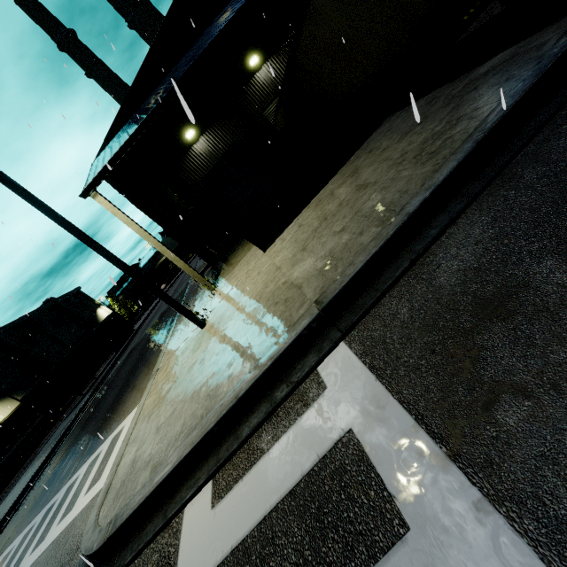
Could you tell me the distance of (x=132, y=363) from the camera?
17.5 metres

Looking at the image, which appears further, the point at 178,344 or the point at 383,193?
the point at 178,344

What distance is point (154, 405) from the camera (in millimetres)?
6586

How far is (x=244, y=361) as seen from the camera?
14.6ft

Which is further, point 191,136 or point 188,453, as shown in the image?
point 191,136

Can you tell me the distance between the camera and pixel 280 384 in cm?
363

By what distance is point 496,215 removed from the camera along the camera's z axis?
2865 millimetres

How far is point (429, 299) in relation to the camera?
2789 mm

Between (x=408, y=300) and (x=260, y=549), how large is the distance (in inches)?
103

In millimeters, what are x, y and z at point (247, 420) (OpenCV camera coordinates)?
(-460, 1755, 3635)

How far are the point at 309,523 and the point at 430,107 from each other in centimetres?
735

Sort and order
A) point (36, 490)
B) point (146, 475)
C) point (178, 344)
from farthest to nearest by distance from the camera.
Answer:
point (36, 490) → point (178, 344) → point (146, 475)

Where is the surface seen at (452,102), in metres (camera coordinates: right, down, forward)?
(3.10, -3.33, 5.21)

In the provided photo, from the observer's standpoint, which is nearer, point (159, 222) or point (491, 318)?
point (491, 318)

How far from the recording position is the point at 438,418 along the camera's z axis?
78.1 inches

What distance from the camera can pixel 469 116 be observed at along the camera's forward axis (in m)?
4.26

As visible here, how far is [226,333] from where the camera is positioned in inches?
241

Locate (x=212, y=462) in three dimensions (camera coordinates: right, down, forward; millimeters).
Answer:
(-907, 2270, 3605)

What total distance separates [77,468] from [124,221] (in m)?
8.49

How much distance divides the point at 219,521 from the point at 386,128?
8.90 m

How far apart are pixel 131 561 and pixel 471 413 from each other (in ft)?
14.5

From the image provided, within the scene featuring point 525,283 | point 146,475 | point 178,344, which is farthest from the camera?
point 178,344

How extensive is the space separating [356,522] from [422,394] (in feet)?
3.26
